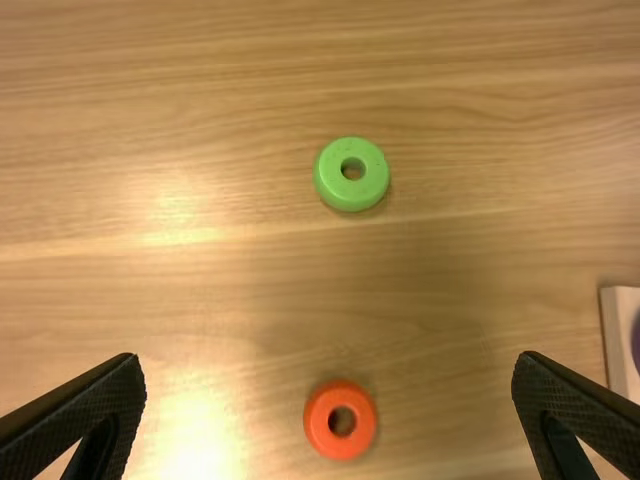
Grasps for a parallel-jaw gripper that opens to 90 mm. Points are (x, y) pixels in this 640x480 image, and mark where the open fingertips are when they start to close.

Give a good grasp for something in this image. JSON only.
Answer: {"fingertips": [[300, 160], [398, 197]]}

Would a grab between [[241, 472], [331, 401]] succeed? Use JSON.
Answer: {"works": false, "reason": "finger_hits_object"}

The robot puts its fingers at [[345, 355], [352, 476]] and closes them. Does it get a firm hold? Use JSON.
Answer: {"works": true}

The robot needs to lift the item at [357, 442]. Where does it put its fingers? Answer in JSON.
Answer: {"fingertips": [[292, 448], [379, 382]]}

